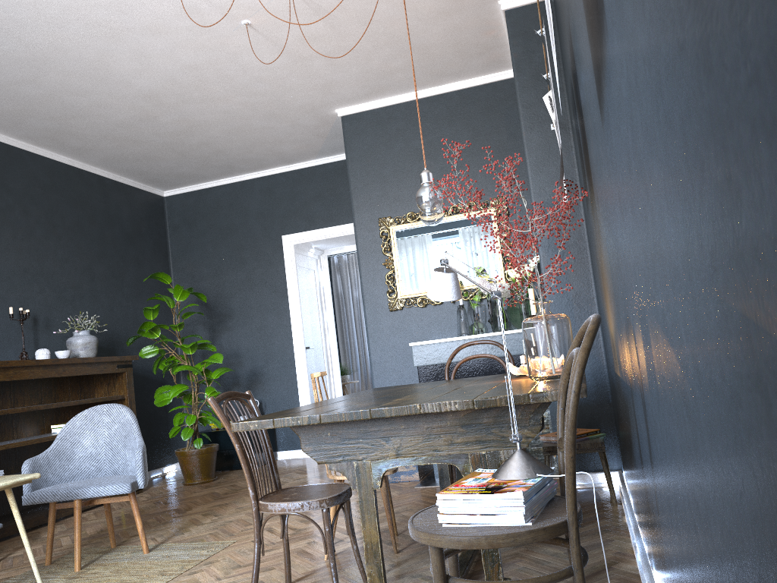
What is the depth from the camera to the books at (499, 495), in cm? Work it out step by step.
Opposite edges: (436, 496), (556, 483)
Actual size across the line of sight ~ 31.1 cm
Size in pixels = sqrt((556 - 436)**2 + (496 - 483)**2) = 121 px
Focal length ~ 670 px
Depth = focal length * actual size / size in pixels = 670 * 31.1 / 121 = 172.2 cm
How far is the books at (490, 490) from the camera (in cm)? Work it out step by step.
Opposite edges: (437, 499), (555, 481)
Actual size across the line of sight ~ 30.8 cm
Size in pixels = sqrt((555 - 437)**2 + (499 - 481)**2) = 119 px
Depth = focal length * actual size / size in pixels = 670 * 30.8 / 119 = 173.4 cm
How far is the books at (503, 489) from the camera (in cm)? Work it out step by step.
Opposite edges: (437, 498), (554, 481)
Actual size across the line of sight ~ 30.6 cm
Size in pixels = sqrt((554 - 437)**2 + (498 - 481)**2) = 118 px
Depth = focal length * actual size / size in pixels = 670 * 30.6 / 118 = 173.7 cm
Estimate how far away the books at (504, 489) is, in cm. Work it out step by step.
Opposite edges: (437, 498), (555, 481)
Actual size across the line of sight ~ 30.8 cm
Size in pixels = sqrt((555 - 437)**2 + (498 - 481)**2) = 119 px
Depth = focal length * actual size / size in pixels = 670 * 30.8 / 119 = 173.4 cm
